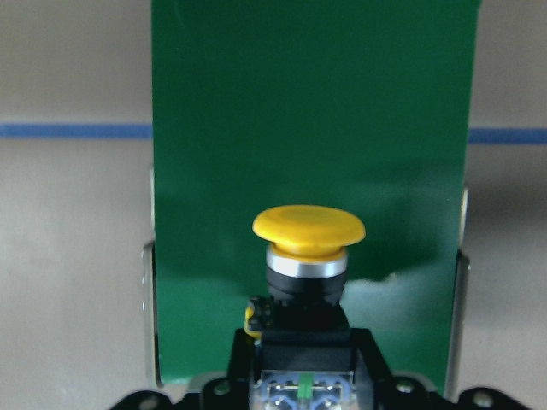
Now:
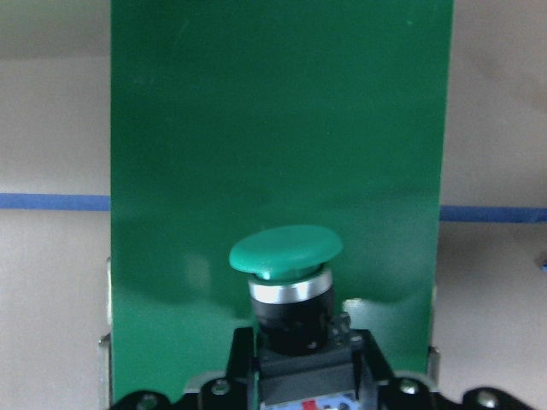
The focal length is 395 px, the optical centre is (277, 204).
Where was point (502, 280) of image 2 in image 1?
[536, 204]
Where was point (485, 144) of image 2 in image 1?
[521, 65]
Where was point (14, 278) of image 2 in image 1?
[64, 204]
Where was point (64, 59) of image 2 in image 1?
out of view
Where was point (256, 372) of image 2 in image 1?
moved
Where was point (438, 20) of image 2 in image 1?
out of view
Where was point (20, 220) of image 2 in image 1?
[68, 149]
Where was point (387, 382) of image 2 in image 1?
on the gripper
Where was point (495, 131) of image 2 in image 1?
[532, 51]
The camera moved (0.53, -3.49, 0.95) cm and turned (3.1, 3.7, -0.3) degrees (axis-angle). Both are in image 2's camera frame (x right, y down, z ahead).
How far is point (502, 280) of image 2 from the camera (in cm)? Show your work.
In image 1: (536, 204)
Lens distortion: small
Without the rotation = (536, 204) rotated by (-3.1, -3.7, 0.3) degrees = (501, 226)
Shift in y = 226 − 280 = -54 px
Pixels from centre = 226 − 204 = 22 px
Depth = (focal length × move down − pixels from centre × move ahead) / shift = (395 × (-3.49) − 22 × 0.95) / (-54) = (-1378.55 − 20.9) / (-54) = -1399.45 / (-54) = 25.9 cm
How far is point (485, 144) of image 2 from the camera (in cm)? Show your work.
In image 1: (521, 65)
Lens distortion: small
Without the rotation = (521, 65) rotated by (-3.1, -3.7, 0.3) degrees = (484, 94)
Shift in y = 94 − 144 = -50 px
Pixels from centre = 94 − 204 = -110 px
Depth = (focal length × move down − pixels from centre × move ahead) / shift = (395 × (-3.49) − (-110) × 0.95) / (-50) = (-1378.55 − (-104.5)) / (-50) = -1274.05 / (-50) = 25.5 cm
